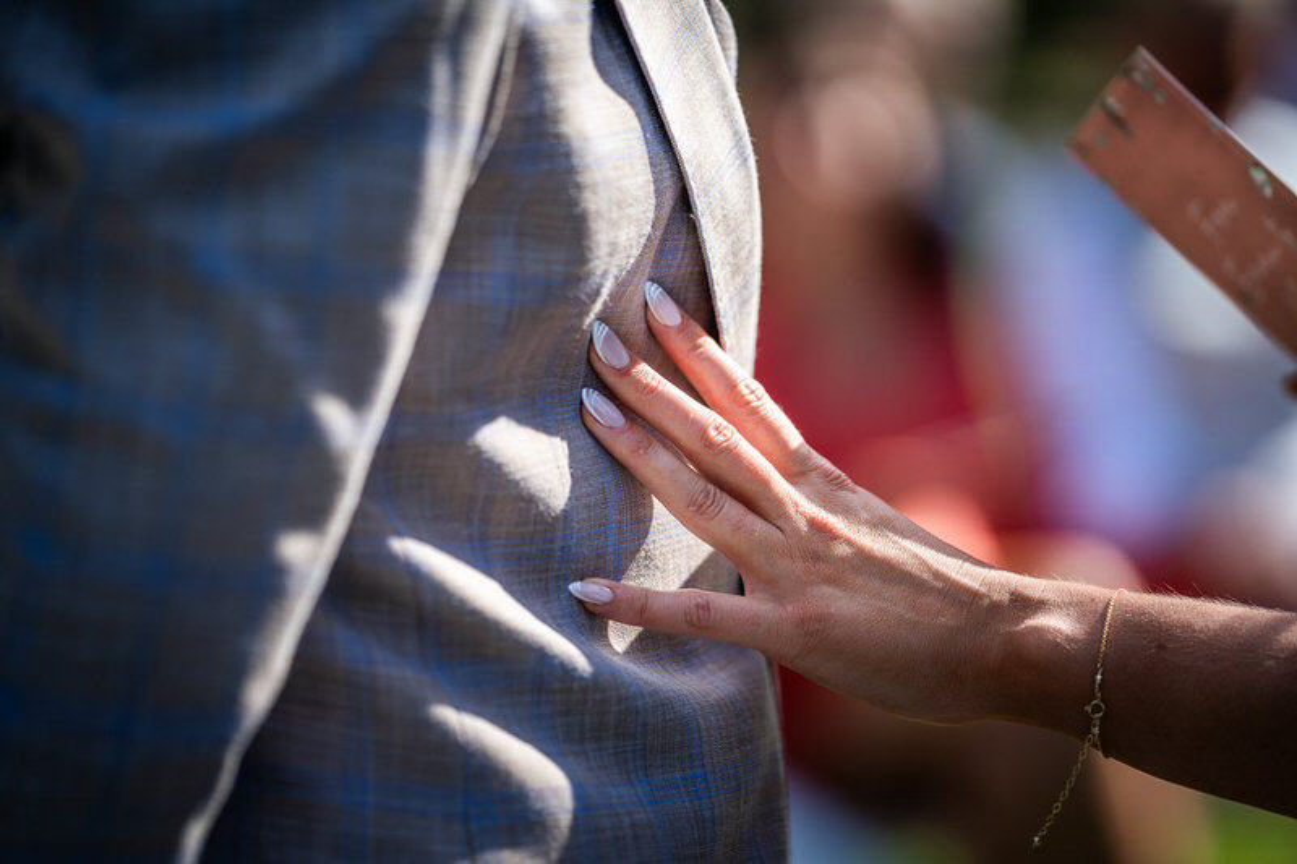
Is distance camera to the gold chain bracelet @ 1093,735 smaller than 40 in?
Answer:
yep
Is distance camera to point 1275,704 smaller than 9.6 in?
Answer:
nope
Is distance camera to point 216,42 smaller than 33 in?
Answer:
yep
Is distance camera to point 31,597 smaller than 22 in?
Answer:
yep
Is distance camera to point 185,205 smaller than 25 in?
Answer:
yep
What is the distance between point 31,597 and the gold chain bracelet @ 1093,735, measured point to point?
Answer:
~12.8 in
